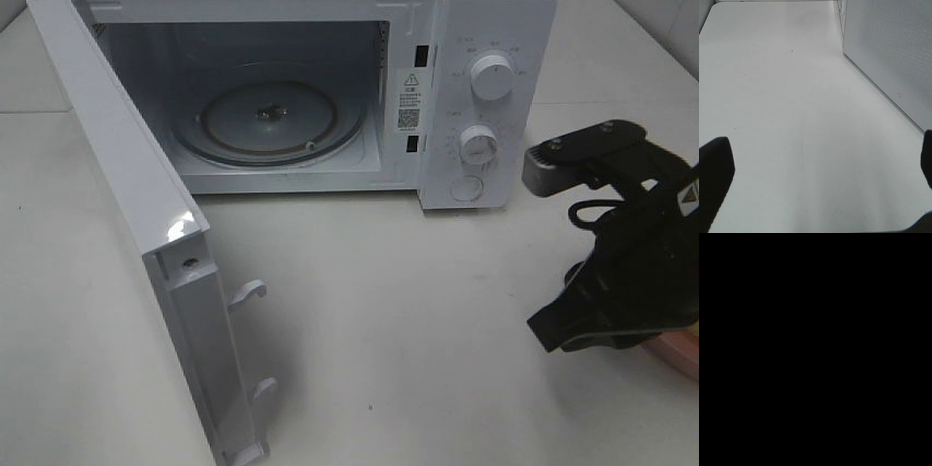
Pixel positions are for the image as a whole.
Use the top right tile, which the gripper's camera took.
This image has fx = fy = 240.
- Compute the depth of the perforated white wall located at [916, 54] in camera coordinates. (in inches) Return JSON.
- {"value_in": 13}
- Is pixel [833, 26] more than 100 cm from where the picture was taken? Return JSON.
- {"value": false}
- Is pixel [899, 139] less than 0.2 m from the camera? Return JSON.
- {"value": false}
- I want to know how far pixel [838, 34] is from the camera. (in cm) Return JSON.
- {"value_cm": 57}
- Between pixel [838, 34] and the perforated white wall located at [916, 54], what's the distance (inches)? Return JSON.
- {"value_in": 11}
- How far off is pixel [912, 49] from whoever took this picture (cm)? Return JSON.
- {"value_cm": 34}
